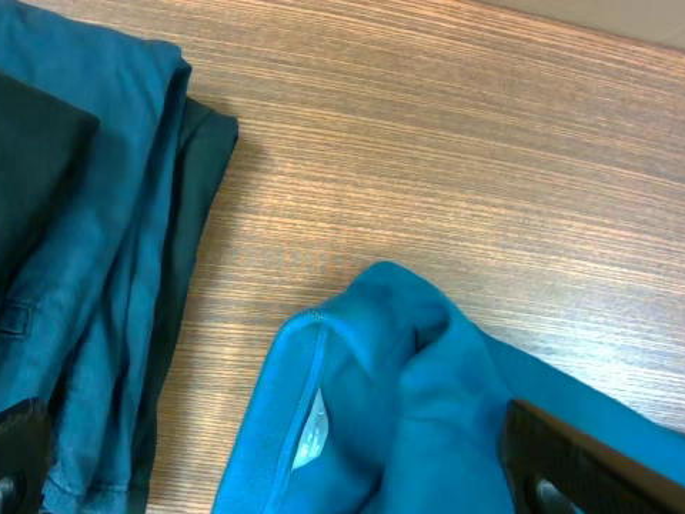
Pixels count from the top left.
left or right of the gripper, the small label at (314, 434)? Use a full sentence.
To reach the small label at (314, 434), the hand has to go right.

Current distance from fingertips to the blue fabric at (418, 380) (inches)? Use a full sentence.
The blue fabric at (418, 380) sits 6.9 in from the gripper's fingertips.

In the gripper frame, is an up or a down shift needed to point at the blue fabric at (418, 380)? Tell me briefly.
It's down in the gripper's frame.

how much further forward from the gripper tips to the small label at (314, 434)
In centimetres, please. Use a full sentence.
Along the gripper's pointing direction, the small label at (314, 434) lies ahead of the fingertips by 11.4 cm.

